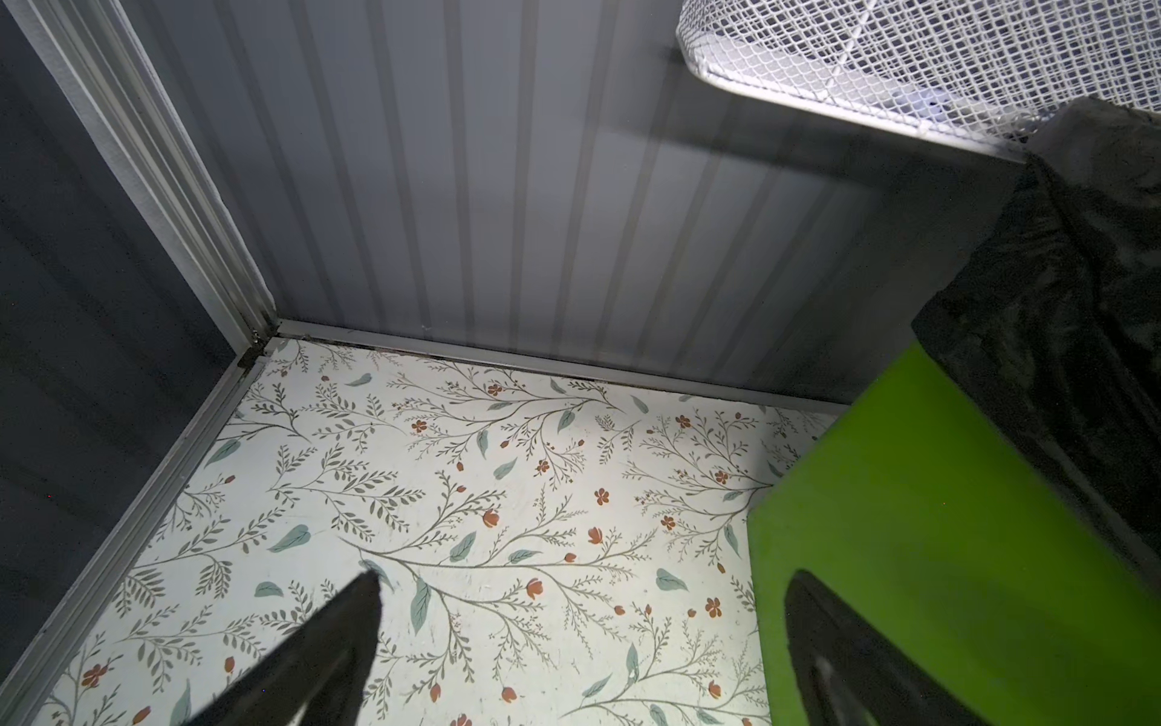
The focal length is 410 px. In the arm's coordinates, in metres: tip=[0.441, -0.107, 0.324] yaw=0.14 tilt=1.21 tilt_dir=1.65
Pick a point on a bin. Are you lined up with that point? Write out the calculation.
Bin: pixel (942, 535)
Going straight down, the gripper lands at: (516, 713)
Gap right in the picture ≈ 0.215 m
Gap up in the picture ≈ 0.058 m
Picture right, in the arm's axes = (cos(yaw), sin(yaw)) = (cos(0.14), sin(0.14)) = (0.990, 0.140)
Picture up, in the arm's axes = (-sin(yaw), cos(yaw)) = (-0.140, 0.990)
Move = gap right * picture right + gap up * picture up = 0.215 * (0.990, 0.140) + 0.058 * (-0.140, 0.990) = (0.205, 0.088) m
Goal = tip + move = (0.441, -0.107) + (0.205, 0.088) = (0.646, -0.019) m
Distance to move = sqrt(0.205^2 + 0.088^2) = 0.223 m
Lined up (within 0.02 m)? 0.223 >= 0.02, so no
